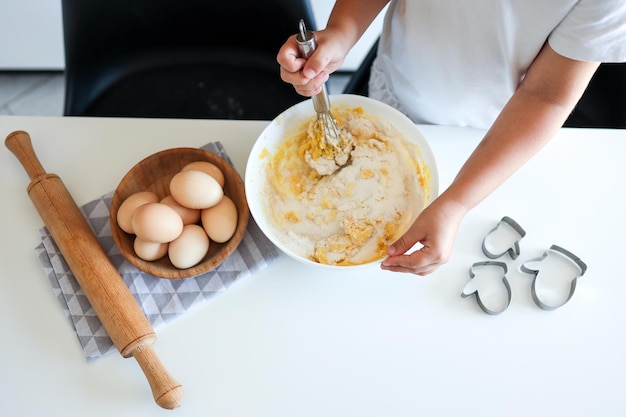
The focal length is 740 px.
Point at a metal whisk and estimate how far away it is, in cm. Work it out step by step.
Pixel: (322, 96)
Opposite edges: (300, 20), (334, 147)
Size in the image = sqrt((334 - 300)^2 + (147 - 20)^2) = 131 px
Real size: about 15.6 cm
Depth = focal length * real size / size in the image = 740 * 15.6 / 131 = 88.1 cm
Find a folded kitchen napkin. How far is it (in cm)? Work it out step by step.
Pixel: (141, 282)
Opposite edges: (55, 294), (277, 252)
Size in the image = sqrt((277 - 55)^2 + (294 - 252)^2) = 226 px
Real size: about 26.4 cm
Depth = focal length * real size / size in the image = 740 * 26.4 / 226 = 86.4 cm
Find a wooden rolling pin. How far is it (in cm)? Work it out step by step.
Pixel: (94, 271)
Opposite edges: (12, 133), (174, 407)
Size in the image = sqrt((174 - 12)^2 + (407 - 133)^2) = 318 px
Real size: about 36.1 cm
Depth = focal length * real size / size in the image = 740 * 36.1 / 318 = 84.0 cm
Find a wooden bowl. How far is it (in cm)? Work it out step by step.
Pixel: (159, 185)
Opposite edges: (143, 159), (217, 265)
Size in the image = sqrt((217 - 143)^2 + (265 - 159)^2) = 129 px
Real size: about 15.5 cm
Depth = focal length * real size / size in the image = 740 * 15.5 / 129 = 88.9 cm
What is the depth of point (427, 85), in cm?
98.6
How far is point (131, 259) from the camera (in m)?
0.839
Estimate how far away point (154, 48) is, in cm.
114.7
